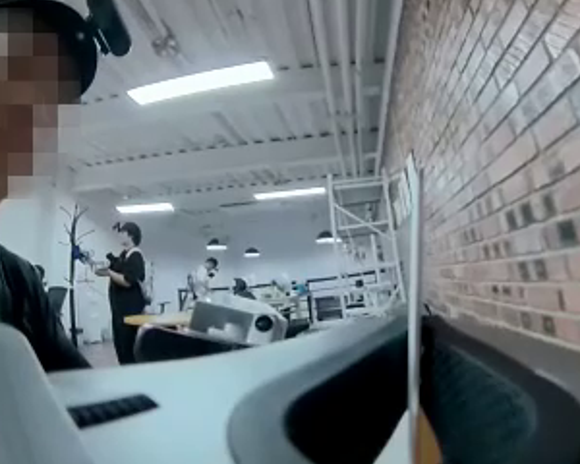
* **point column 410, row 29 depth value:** 114.3 cm
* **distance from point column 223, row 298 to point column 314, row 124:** 387.5 cm
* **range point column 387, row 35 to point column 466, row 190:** 209.4 cm
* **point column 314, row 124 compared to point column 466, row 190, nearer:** point column 466, row 190
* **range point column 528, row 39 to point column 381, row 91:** 256.3 cm
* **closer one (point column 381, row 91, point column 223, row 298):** point column 223, row 298
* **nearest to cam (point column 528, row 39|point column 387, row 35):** point column 528, row 39
